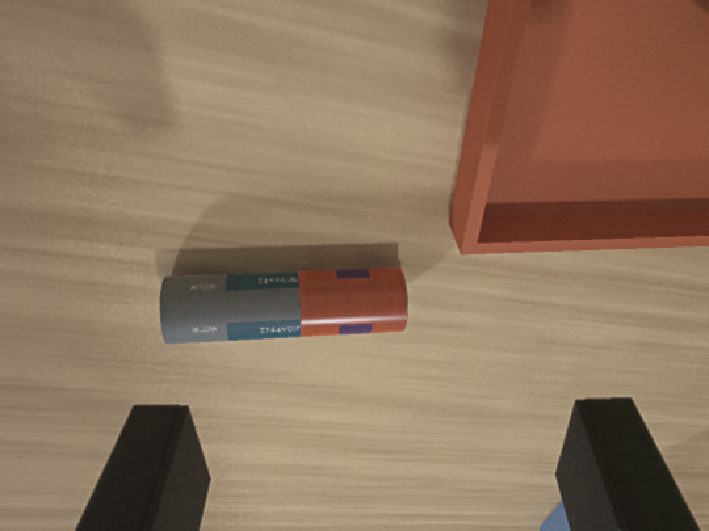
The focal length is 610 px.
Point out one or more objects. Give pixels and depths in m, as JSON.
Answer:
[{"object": "battery", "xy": [282, 304], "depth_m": 0.162}]

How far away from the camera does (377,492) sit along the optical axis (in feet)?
0.852

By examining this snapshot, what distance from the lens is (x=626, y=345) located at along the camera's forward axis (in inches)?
8.46

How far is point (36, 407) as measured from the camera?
20.0 centimetres

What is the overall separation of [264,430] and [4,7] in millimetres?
154

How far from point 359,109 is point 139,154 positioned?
0.053m

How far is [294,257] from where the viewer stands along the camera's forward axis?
172mm

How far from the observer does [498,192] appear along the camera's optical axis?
161mm

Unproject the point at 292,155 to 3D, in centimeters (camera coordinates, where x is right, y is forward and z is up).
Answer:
(-1.5, 15.1, 2.7)

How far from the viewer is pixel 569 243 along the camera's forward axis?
6.33 inches

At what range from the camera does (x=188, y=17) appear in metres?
0.127

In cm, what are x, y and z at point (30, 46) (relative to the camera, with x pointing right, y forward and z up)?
(-6.7, 12.8, 4.5)

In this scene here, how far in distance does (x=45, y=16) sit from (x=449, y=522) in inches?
10.10

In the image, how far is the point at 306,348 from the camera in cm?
19.7
